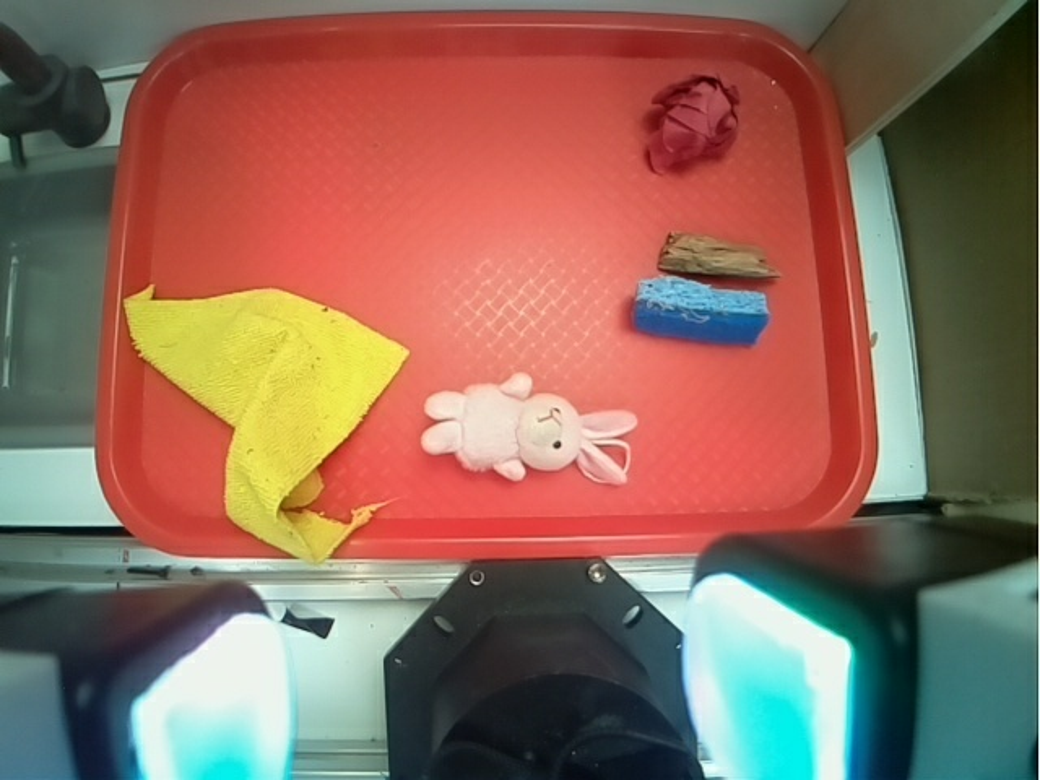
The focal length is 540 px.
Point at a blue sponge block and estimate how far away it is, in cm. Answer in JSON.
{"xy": [699, 311], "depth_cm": 27.4}
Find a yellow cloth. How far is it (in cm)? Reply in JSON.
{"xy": [268, 392], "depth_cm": 26.3}
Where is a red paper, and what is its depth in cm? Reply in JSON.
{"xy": [694, 122], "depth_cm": 27.6}
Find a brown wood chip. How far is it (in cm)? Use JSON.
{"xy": [715, 254], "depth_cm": 28.7}
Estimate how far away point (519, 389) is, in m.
0.272
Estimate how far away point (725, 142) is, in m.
0.293
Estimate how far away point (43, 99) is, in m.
0.259
